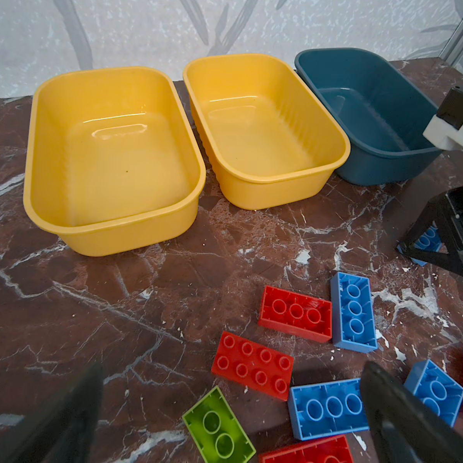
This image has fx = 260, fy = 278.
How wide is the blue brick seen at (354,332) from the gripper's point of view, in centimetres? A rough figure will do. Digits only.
4
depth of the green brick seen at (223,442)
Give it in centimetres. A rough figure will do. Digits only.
19
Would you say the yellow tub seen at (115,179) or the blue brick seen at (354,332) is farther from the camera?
yellow tub
